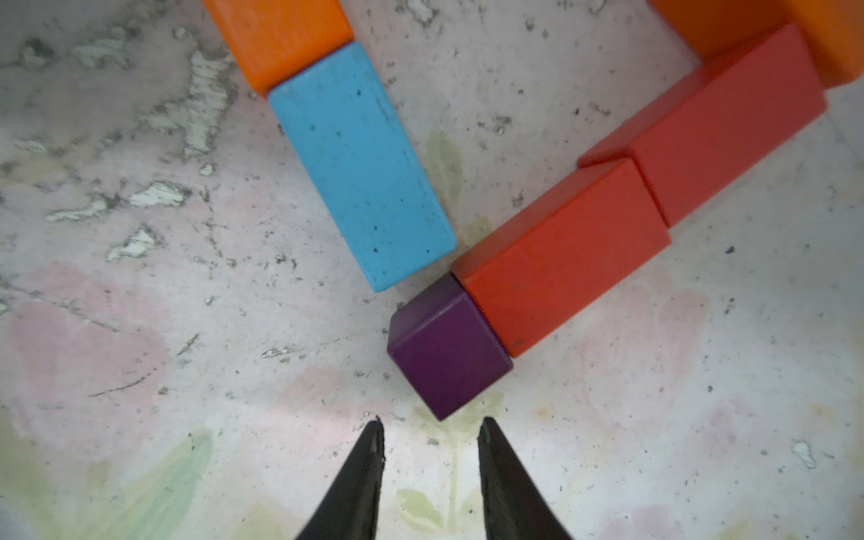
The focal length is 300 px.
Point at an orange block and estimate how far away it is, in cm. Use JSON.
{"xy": [589, 231], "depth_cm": 9.0}
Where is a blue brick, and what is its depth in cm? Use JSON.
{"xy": [331, 105], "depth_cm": 7.9}
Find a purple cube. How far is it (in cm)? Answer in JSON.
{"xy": [451, 357], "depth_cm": 9.2}
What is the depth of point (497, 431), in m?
0.088
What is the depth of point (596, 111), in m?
0.113
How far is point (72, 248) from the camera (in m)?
0.106
